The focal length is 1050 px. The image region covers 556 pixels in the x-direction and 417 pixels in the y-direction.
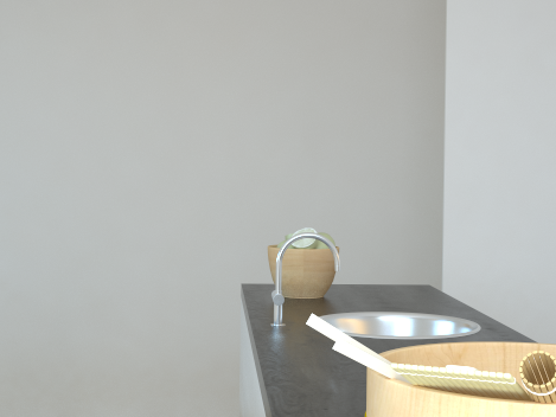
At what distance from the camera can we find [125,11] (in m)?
5.47

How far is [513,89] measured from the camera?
4.23 metres

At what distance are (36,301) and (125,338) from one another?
0.50 meters

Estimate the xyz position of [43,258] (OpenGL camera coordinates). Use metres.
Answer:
(-1.21, -0.26, -5.49)

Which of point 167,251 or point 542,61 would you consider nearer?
point 542,61

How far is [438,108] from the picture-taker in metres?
5.58

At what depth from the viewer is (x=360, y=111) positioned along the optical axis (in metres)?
5.56

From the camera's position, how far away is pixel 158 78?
5.49 metres

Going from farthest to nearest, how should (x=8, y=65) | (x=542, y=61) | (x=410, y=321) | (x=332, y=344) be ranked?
1. (x=8, y=65)
2. (x=542, y=61)
3. (x=410, y=321)
4. (x=332, y=344)

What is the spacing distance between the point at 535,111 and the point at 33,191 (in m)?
2.64

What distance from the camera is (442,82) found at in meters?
5.58

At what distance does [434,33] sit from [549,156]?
153 cm

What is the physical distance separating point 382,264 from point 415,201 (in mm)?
380

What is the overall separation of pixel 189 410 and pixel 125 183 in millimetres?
1239

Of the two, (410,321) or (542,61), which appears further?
(542,61)

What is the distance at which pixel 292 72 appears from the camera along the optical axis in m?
5.53

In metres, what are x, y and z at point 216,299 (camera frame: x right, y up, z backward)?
(-0.32, -0.47, -5.55)

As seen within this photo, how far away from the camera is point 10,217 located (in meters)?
5.47

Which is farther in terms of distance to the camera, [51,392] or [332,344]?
[51,392]

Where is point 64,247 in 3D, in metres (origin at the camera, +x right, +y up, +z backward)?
(-1.11, -0.20, -5.50)

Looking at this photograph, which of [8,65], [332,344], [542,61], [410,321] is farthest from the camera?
[8,65]

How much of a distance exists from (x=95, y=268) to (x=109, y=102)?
2.85 feet

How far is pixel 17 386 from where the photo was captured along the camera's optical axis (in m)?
5.51
